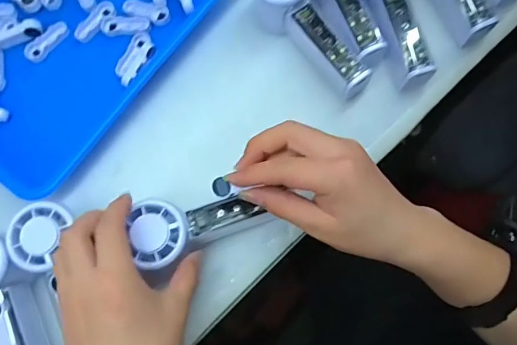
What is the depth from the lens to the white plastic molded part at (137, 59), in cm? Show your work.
Opposite edges: (149, 34), (119, 79)
True size parallel to the image plane ≈ 5.5 cm
Size in the image = sqrt((149 - 119)^2 + (79 - 34)^2) = 54 px
Focal length ≈ 410 px
Depth = focal length * true size / size in the image = 410 * 5.5 / 54 = 41.8 cm
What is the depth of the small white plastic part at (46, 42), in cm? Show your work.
Opposite edges: (27, 59), (64, 22)
True size parallel to the image plane ≈ 5.5 cm
Size in the image = sqrt((64 - 27)^2 + (59 - 22)^2) = 52 px
Depth = focal length * true size / size in the image = 410 * 5.5 / 52 = 43.4 cm
